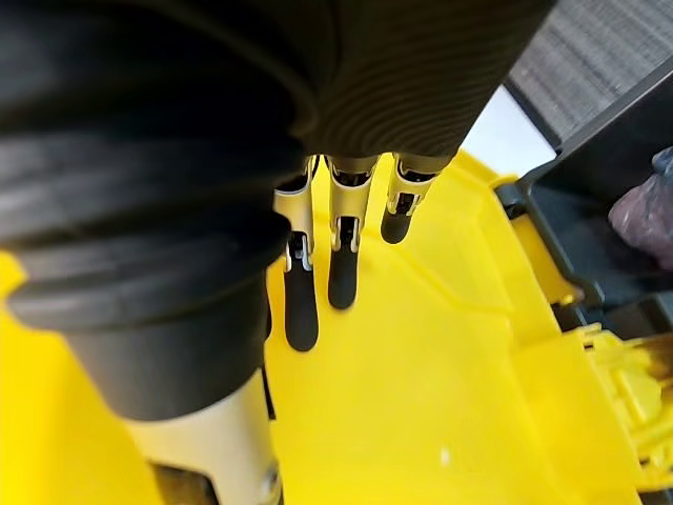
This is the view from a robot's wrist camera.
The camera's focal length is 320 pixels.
Q: Does point [72, 74] or point [411, 107] sit farther from the camera?
A: Point [411, 107].
Q: How far is point [558, 101] away from point [355, 332] (inches)?
A: 26.2in.
Q: Point [584, 388] is how far from the camera (inches)?
A: 7.9in.
Q: Judging by depth only, is point [355, 332] nearer to the viewer than point [558, 101]?
A: Yes.
Q: Looking at this photo, what's the depth of point [183, 456] (inches)?
A: 2.5in.
Q: Tell me how far into the scene point [340, 337] sits, measured from the camera. Measure in inches.
A: 7.2in.
